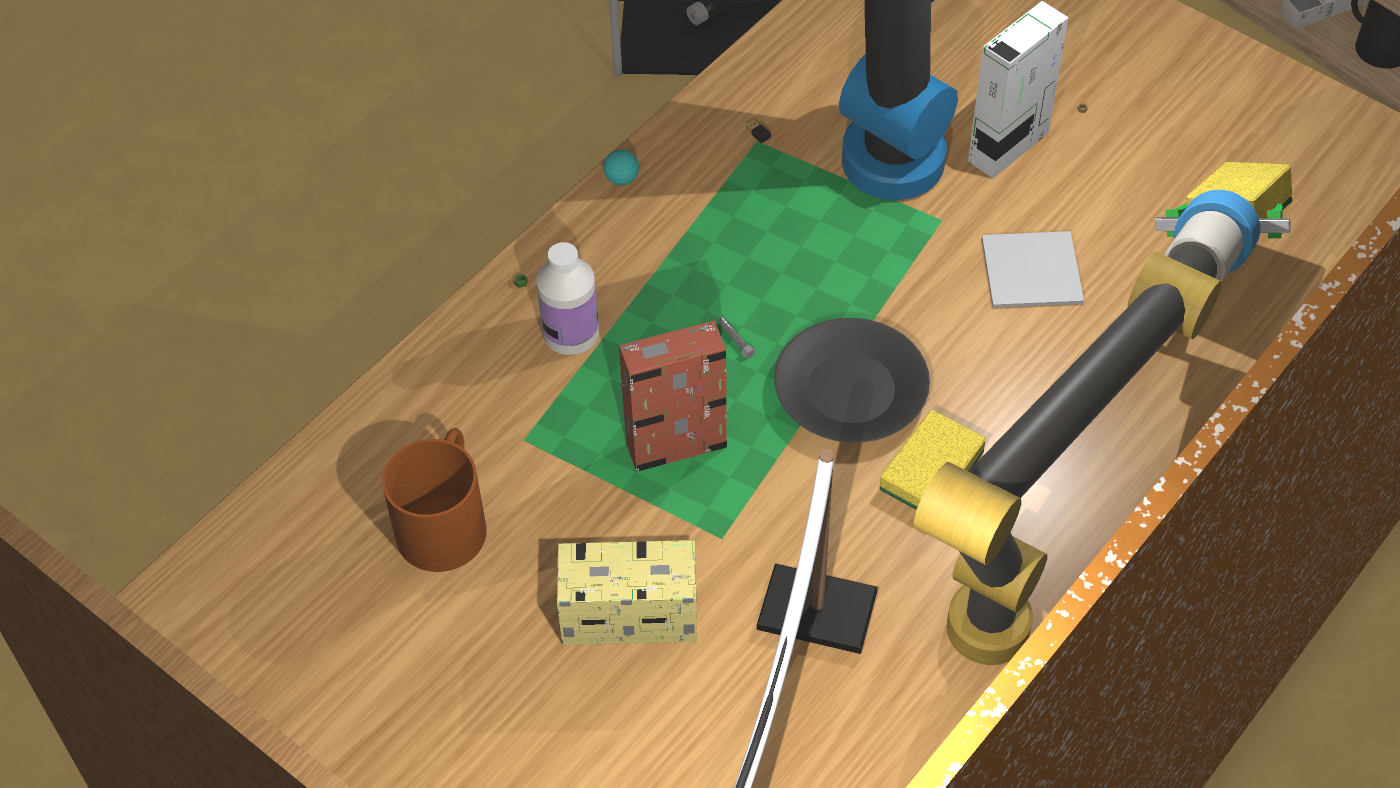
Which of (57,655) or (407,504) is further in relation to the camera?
(407,504)

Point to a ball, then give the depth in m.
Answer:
(621,167), 2.323 m

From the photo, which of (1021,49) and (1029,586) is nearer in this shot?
(1029,586)

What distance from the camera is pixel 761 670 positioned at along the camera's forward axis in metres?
1.994

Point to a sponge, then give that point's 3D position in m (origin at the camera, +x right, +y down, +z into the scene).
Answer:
[929, 455], at (0.228, 0.061, 2.104)

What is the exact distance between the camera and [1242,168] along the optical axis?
218.5 centimetres

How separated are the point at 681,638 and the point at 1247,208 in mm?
689

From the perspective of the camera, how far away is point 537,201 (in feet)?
10.614

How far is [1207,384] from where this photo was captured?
7.159ft

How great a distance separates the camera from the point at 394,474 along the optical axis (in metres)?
2.038

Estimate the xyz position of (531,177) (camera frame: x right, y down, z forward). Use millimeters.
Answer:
(-259, -333, 3264)

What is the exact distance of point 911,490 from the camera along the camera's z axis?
6.825 ft

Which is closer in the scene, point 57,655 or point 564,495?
point 57,655

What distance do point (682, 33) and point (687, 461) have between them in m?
1.455

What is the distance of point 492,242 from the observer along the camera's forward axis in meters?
3.188

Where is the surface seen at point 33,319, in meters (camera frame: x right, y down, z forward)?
(-0.979, -0.109, 3.114)

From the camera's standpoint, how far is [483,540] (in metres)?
2.078

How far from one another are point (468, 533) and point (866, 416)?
0.426m

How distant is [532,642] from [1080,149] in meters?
0.856
